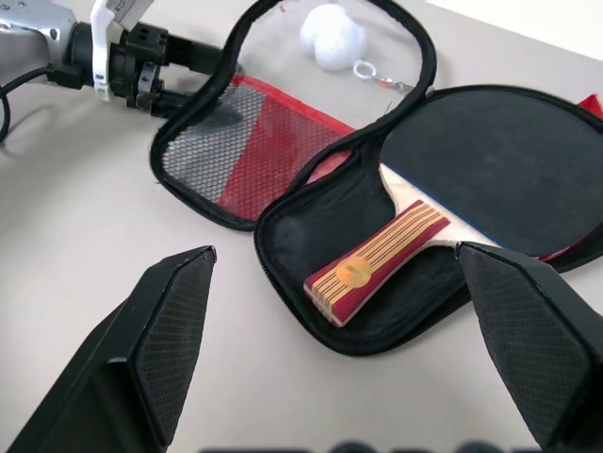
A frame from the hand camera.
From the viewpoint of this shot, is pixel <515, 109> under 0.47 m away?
Yes.
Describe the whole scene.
A table tennis paddle with a red and tan striped handle lies in an open black case on a pale surface. The case's flap has red and mesh parts, and a white fluffy pom-pom with a metal clasp is near the top. Dark gripper fingers reach in from both sides, and another mechanical device with a black cable is at the upper left.
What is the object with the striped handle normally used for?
It is used to hit the ball in table tennis.
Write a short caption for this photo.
Robot gripper over an open paddle case
